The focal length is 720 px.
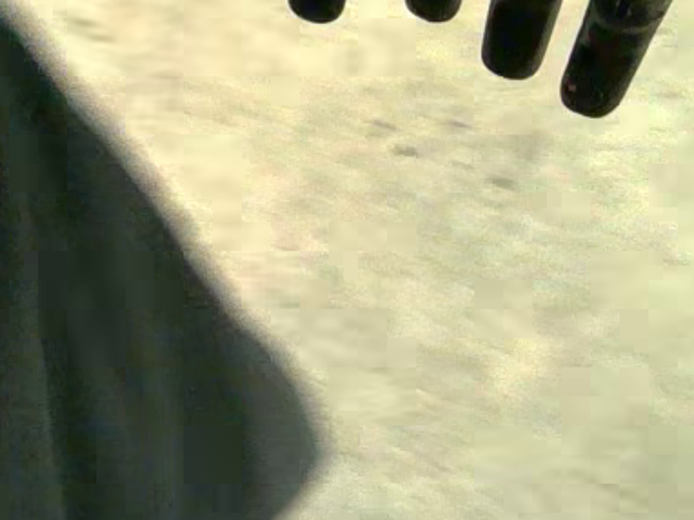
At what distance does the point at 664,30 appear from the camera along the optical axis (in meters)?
0.51

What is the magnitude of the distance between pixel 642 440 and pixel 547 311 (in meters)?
0.13

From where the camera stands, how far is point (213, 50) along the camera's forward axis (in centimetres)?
51.3

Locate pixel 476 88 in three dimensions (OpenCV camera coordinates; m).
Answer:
(0.091, -0.122, 0.518)

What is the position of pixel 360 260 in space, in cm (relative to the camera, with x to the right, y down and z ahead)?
(1.0, 0.1, 54.3)

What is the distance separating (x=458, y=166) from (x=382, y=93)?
0.250ft

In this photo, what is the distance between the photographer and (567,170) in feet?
1.74

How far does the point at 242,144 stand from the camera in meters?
0.53

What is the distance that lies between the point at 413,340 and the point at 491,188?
0.13 m

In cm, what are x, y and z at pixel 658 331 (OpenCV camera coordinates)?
(23.3, 5.4, 55.2)

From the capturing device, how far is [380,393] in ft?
1.85

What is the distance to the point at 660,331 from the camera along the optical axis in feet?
1.81

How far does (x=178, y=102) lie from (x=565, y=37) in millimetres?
277

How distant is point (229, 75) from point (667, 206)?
1.083 feet

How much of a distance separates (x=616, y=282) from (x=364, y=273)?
187mm

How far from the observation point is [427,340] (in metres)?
0.56

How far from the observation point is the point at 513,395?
56.3cm

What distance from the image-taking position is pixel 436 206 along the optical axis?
0.54m
